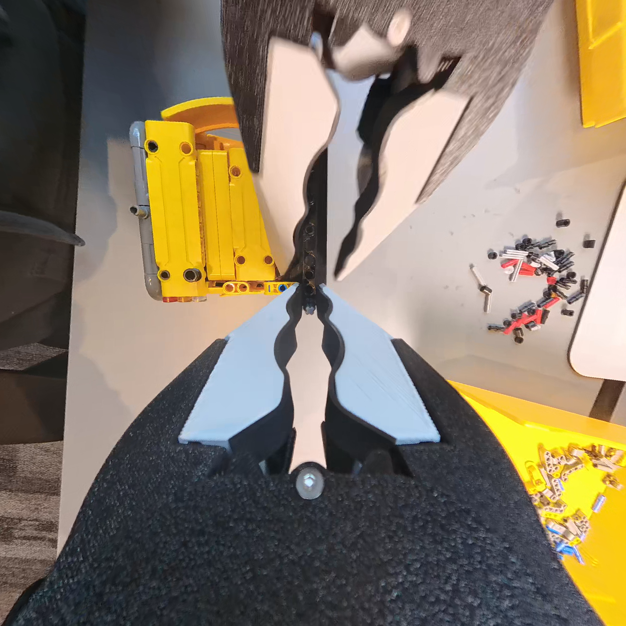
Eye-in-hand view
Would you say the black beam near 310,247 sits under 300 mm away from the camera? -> yes
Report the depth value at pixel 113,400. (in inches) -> 10.6 in
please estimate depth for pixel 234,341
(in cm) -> 9.4 cm
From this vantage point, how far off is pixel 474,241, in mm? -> 268 mm
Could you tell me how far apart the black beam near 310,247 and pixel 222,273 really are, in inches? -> 2.1 in
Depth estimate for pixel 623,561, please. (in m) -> 0.306 m
